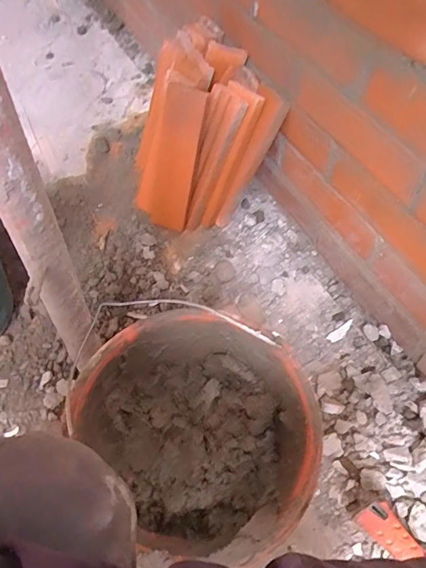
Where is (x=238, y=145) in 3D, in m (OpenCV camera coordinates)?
(0.039, -0.214, 0.678)

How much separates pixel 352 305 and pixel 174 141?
1.239 ft

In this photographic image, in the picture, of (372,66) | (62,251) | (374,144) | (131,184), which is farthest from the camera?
(131,184)

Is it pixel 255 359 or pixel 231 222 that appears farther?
pixel 231 222

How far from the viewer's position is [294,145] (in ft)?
2.262

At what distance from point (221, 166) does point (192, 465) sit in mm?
454

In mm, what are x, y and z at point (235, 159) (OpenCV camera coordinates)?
(35, -196, 690)

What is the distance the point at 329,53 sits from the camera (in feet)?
1.759

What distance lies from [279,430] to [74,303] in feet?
0.855

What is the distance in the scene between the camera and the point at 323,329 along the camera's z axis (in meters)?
0.650

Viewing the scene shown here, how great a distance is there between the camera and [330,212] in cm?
66.5

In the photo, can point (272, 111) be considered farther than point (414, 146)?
Yes

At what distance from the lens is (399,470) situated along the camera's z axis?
0.526m

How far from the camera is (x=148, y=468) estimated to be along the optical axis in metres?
0.449

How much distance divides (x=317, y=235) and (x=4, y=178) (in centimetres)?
52.2

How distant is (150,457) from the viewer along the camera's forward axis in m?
0.456

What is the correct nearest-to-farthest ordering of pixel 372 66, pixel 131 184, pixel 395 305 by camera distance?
pixel 372 66
pixel 395 305
pixel 131 184

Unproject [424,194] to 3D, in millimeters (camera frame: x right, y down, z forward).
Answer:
(228, -97, 472)

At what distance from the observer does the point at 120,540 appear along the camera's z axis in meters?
0.213

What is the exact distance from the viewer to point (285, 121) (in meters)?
0.666

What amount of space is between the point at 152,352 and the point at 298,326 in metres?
0.256

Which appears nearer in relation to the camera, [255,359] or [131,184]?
[255,359]

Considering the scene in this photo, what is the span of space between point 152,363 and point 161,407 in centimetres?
4.9
